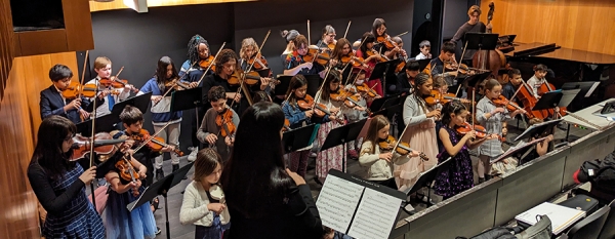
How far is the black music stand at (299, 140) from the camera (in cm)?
466.8
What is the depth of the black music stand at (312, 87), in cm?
614.1
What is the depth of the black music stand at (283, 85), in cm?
596.9
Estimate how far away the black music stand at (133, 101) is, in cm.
499.2
